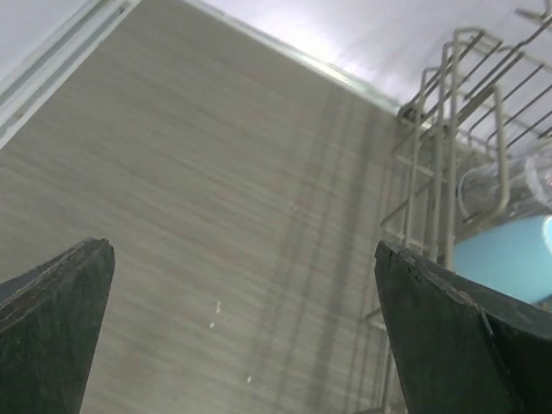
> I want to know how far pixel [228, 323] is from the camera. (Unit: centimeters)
40.3 cm or so.
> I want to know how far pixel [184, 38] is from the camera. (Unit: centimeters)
55.3 cm or so.
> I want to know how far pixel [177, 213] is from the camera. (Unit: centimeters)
43.6 cm or so.
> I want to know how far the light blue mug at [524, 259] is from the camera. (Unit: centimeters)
40.7 cm or so.
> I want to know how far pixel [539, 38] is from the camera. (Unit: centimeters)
52.5 cm or so.
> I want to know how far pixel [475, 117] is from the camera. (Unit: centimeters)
61.7 cm or so.
